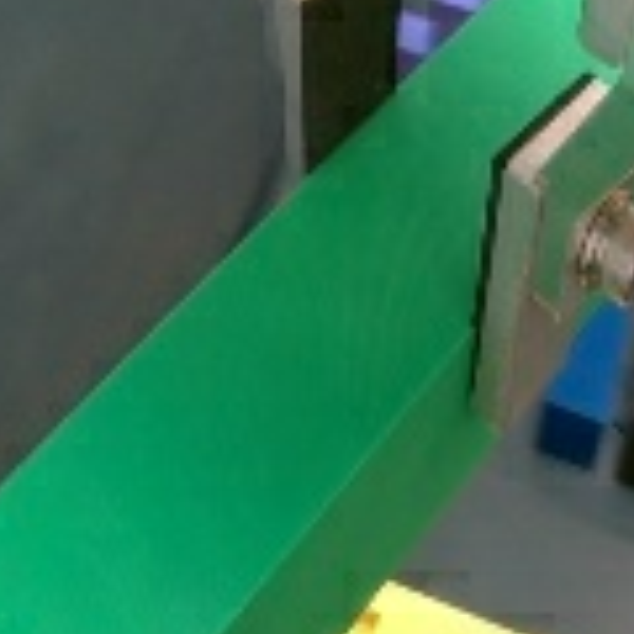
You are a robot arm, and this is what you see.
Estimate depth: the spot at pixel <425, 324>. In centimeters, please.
approx. 13.9 centimeters
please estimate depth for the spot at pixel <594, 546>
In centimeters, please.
approx. 45.6 centimeters
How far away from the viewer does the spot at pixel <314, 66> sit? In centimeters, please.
approx. 15.0 centimeters
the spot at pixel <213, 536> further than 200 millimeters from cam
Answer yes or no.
no
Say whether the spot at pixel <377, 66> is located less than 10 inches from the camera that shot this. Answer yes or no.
yes
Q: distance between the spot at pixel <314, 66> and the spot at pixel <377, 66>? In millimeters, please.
approx. 16 millimeters
